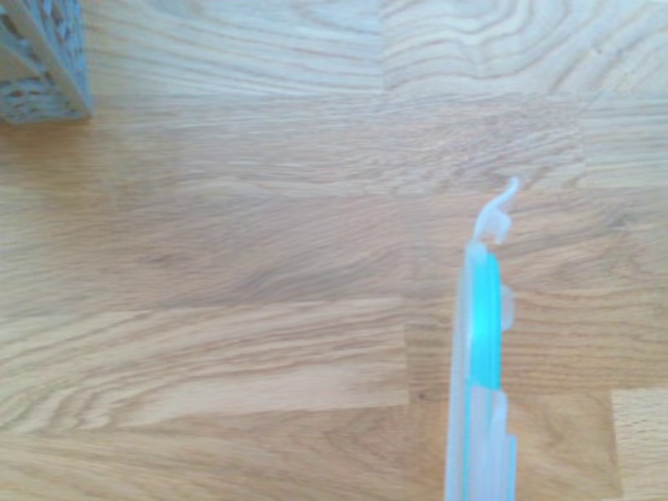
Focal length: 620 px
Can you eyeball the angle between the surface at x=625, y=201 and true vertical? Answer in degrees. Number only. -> 90
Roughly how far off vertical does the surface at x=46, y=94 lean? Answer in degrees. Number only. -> 1
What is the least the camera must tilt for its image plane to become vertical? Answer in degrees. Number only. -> 80
